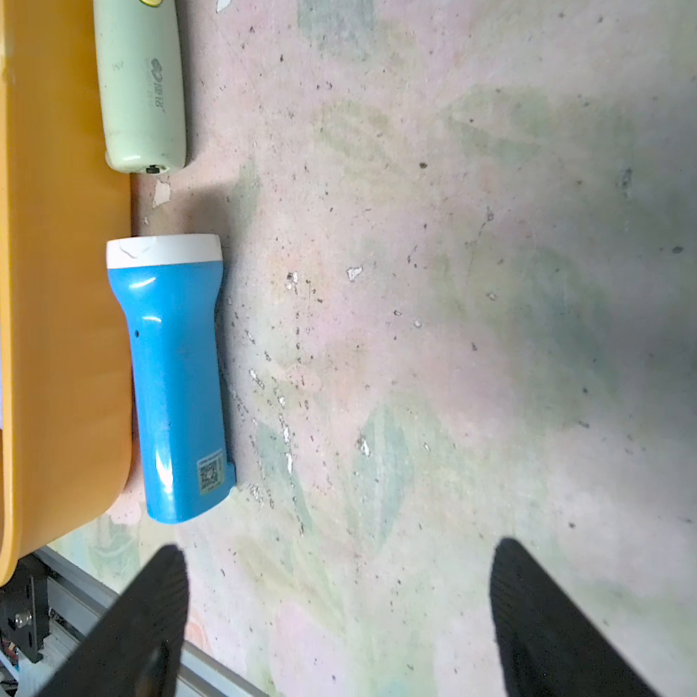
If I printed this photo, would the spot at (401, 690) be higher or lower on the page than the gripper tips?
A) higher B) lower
B)

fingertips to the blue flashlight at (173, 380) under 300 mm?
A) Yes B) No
A)

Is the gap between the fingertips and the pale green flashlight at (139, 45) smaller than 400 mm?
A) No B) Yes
B)

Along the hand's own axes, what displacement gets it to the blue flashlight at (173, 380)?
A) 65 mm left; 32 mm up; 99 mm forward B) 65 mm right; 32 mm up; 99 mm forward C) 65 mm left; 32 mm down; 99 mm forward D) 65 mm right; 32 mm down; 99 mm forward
C)

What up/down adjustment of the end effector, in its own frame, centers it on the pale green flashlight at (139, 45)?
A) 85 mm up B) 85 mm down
A)

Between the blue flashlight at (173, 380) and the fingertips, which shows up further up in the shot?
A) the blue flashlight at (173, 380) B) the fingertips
A)

